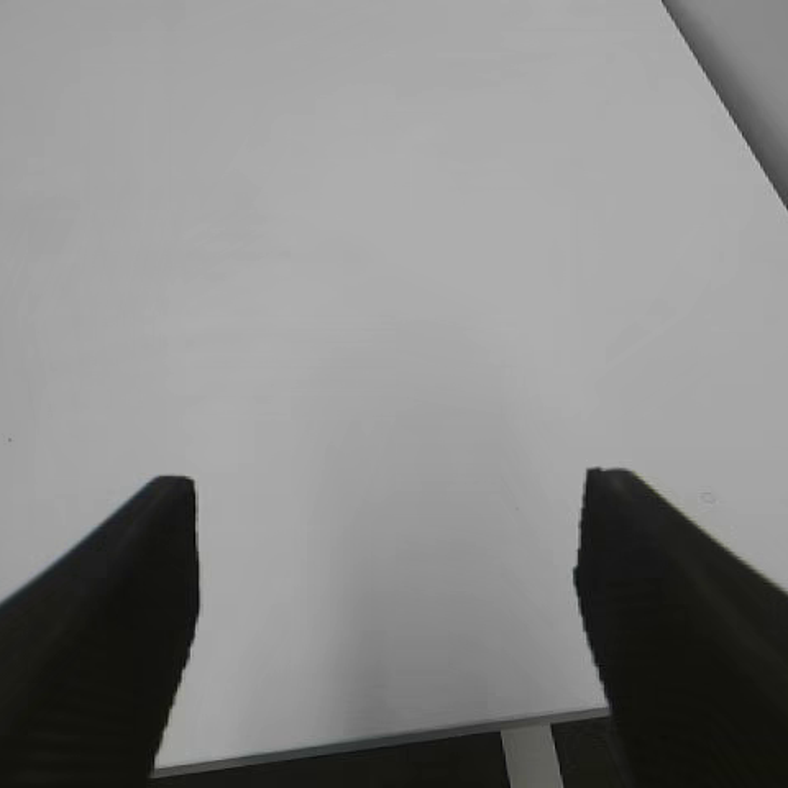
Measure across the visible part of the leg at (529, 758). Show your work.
True size ≈ 2.0 cm
Opposite edges: (507, 763), (555, 754)
Size in pixels = √((555 − 507)² + (763 − 754)²) = 49 px
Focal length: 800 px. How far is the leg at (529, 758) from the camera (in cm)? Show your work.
Distance = focal length × true size ÷ size in pixels = 800 × 2.0 ÷ 49 = 32.7 cm
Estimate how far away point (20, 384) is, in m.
0.413
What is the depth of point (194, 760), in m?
0.312
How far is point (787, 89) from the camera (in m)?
0.525
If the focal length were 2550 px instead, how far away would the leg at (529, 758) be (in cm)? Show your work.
Distance = focal length × true size ÷ size in pixels = 2550 × 2.0 ÷ 49 = 104.1 cm
